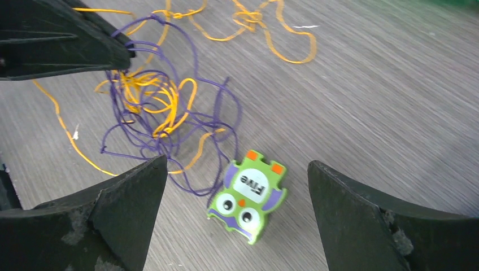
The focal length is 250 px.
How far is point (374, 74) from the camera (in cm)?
22.3
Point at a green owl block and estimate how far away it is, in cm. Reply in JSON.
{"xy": [252, 196], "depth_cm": 20.4}
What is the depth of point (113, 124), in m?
0.283
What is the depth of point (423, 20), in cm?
22.4
